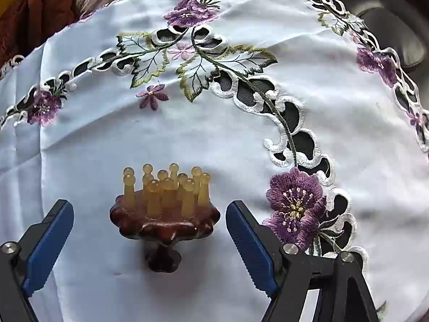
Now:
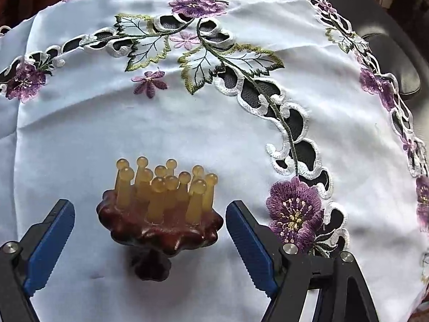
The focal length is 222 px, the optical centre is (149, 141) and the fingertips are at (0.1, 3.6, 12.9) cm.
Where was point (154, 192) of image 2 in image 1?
[150, 192]
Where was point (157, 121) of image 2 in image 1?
[161, 131]
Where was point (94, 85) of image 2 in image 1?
[104, 104]
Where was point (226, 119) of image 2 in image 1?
[223, 121]
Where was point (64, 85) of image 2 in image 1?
[78, 107]
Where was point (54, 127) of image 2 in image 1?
[72, 146]
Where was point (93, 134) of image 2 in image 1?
[105, 148]
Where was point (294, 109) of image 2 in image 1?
[289, 101]
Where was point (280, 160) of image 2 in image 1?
[278, 152]
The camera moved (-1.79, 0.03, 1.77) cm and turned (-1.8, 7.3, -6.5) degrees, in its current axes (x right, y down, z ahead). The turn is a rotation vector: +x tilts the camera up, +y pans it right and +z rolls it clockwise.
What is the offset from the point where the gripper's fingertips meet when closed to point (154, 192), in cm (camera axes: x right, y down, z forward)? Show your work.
In image 1: (150, 192)
Lens distortion: small
Without the rotation = (150, 192) rotated by (1.8, -7.3, 6.5) degrees = (116, 183)
Parallax in x = 116 - 154 = -38 px
Pixels from centre = 116 - 149 = -33 px
Depth = (focal length × move right - pixels from centre × move ahead) / parallax = (222 × (-1.79) - (-33) × 1.77) / (-38) = (-397.38 - (-58.41)) / (-38) = -338.97 / (-38) = 8.9 cm
Right of the camera = (x - centre x) × depth / focal length = (154 - 149) × 8.9 / 222 = 0.2 cm
Down from the camera = (y - centre y) × depth / focal length = (192 - 141) × 8.9 / 222 = 2.0 cm
Offset = (right, down, depth) - fingertips = (0.2, 2.0, 8.9) - (0.1, 3.6, 12.9) = (0.1, -1.6, -4.0) cm
Between the fingers? no
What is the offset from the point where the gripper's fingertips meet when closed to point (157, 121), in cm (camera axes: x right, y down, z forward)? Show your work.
In image 1: (161, 131)
Lens distortion: small
Without the rotation = (161, 131) rotated by (1.8, -7.3, 6.5) degrees = (134, 124)
Parallax in x = 134 - 157 = -23 px
Pixels from centre = 134 - 149 = -15 px
Depth = (focal length × move right - pixels from centre × move ahead) / parallax = (222 × (-1.79) - (-15) × 1.77) / (-23) = (-397.38 - (-26.55)) / (-23) = -370.83 / (-23) = 16.1 cm
Right of the camera = (x - centre x) × depth / focal length = (157 - 149) × 16.1 / 222 = 0.6 cm
Down from the camera = (y - centre y) × depth / focal length = (121 - 141) × 16.1 / 222 = -1.5 cm
Offset = (right, down, depth) - fingertips = (0.6, -1.5, 16.1) - (0.1, 3.6, 12.9) = (0.5, -5.1, 3.2) cm
Between the fingers? no
